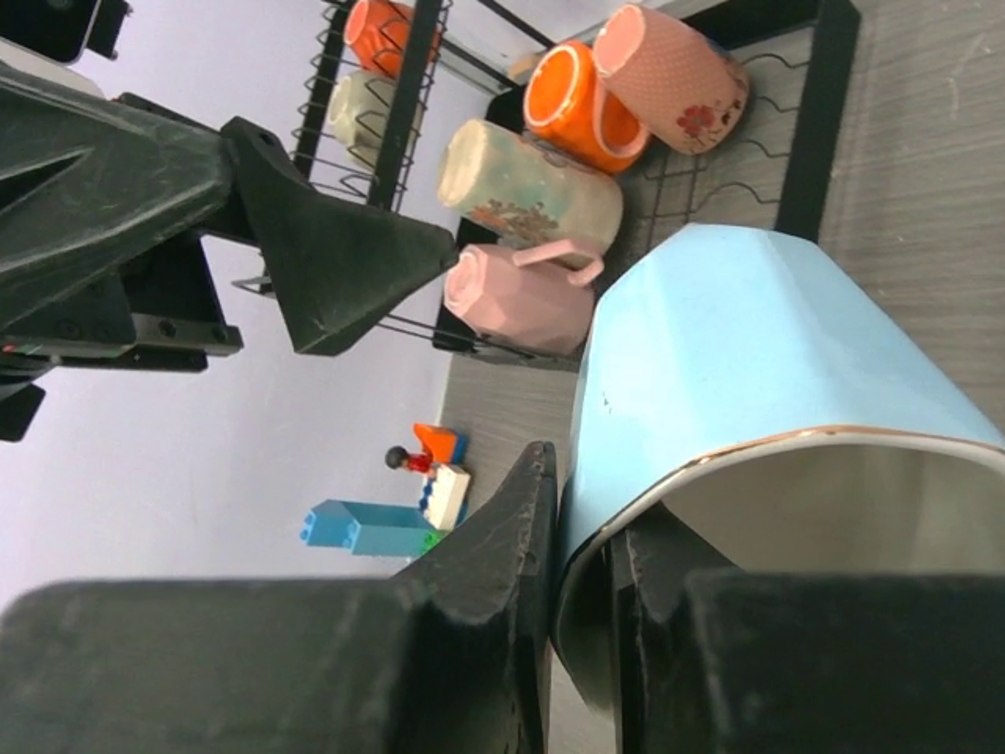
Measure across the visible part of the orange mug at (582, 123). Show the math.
True size ~ 11.3 cm
Endpoints: (540, 61), (616, 173)
Apparent size = sqrt((616 - 540)**2 + (173 - 61)**2) = 135 px
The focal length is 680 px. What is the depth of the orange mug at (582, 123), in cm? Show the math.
Distance = focal length * true size / apparent size = 680 * 11.3 / 135 = 56.9 cm
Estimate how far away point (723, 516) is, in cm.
15.5
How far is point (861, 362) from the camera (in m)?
0.106
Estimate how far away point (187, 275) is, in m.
0.242
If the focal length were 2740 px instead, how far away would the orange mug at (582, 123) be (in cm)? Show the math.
Distance = focal length * true size / apparent size = 2740 * 11.3 / 135 = 229.3 cm
